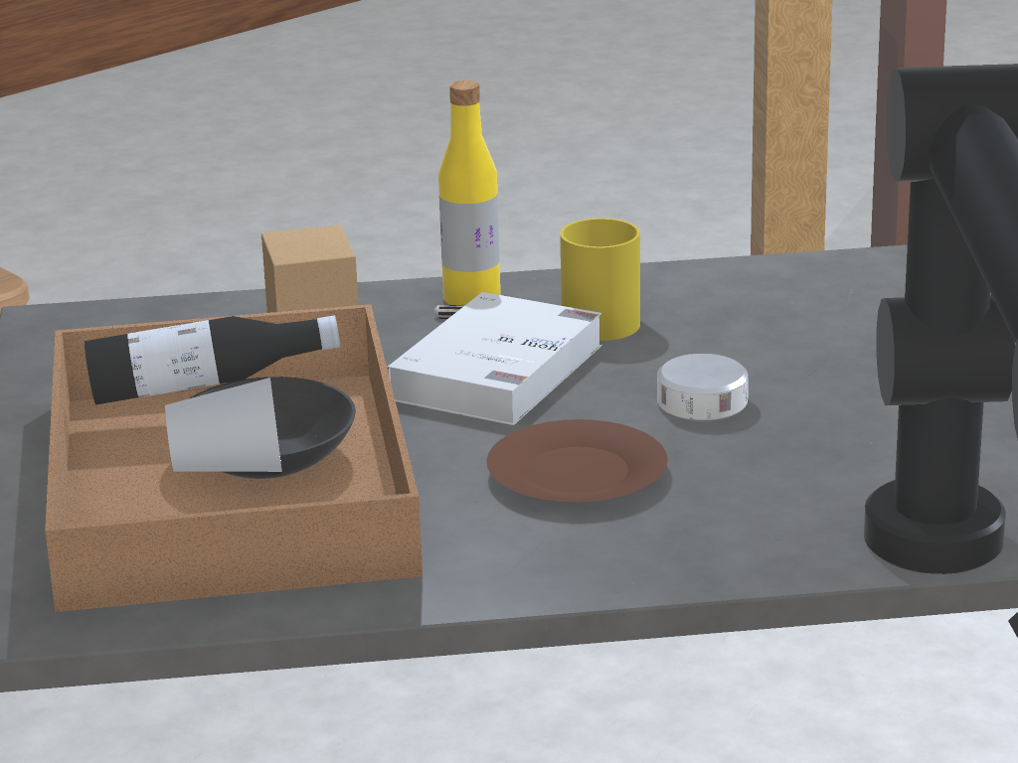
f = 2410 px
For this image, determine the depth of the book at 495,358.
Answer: 2.29 m
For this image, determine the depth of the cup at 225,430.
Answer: 2.02 m
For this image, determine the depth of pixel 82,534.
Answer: 1.93 m
